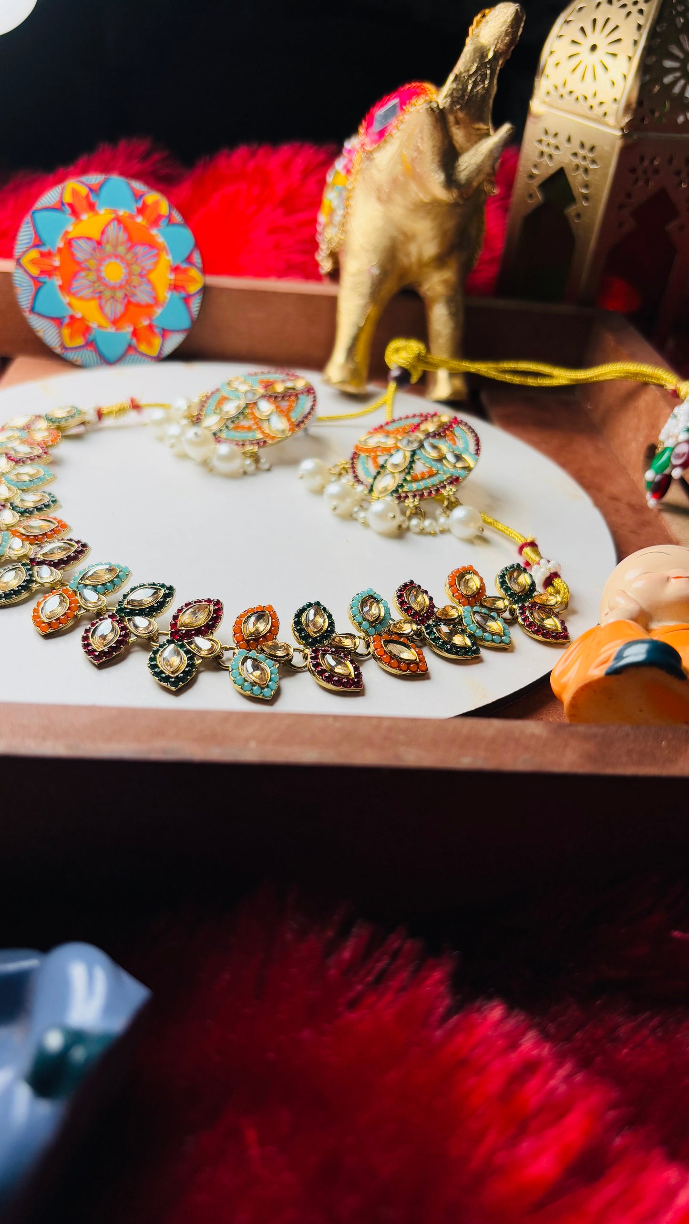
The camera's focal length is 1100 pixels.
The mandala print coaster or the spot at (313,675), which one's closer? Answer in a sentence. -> Of the spot at (313,675) and the mandala print coaster, the lower depth value goes to the spot at (313,675).
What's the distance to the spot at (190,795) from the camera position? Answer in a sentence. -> In camera coordinates, the spot at (190,795) has a depth of 283 mm.
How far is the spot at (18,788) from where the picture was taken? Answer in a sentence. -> In this image, the depth of the spot at (18,788) is roughly 279 mm.
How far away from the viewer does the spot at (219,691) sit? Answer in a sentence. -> The spot at (219,691) lies at roughly 340 mm from the camera.
